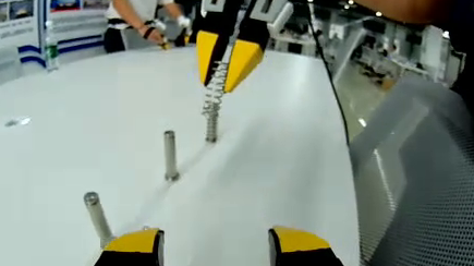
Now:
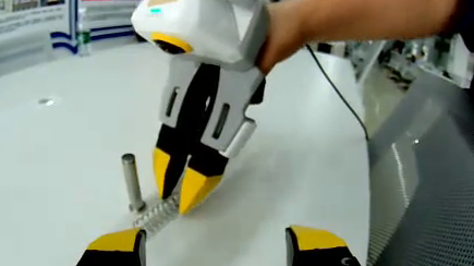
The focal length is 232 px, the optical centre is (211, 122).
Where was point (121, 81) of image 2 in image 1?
[90, 95]
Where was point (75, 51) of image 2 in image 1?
[44, 66]
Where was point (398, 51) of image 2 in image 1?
[369, 46]
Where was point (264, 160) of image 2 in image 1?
[243, 173]
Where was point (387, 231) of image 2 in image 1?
[375, 235]
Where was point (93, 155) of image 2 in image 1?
[64, 180]
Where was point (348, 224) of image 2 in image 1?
[337, 233]
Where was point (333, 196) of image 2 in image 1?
[319, 206]
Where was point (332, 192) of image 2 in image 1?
[318, 201]
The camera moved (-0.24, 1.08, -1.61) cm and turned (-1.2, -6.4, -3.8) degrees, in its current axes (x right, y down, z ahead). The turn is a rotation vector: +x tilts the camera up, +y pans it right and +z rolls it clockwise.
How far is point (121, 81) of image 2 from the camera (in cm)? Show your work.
Same point in image 1: (90, 95)
Lens distortion: too large to triangulate
Depth by eye ≈ 54.4 cm
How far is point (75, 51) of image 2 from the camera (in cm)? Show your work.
Same point in image 1: (44, 66)
Lens distortion: too large to triangulate
Depth by eye ≈ 192.2 cm
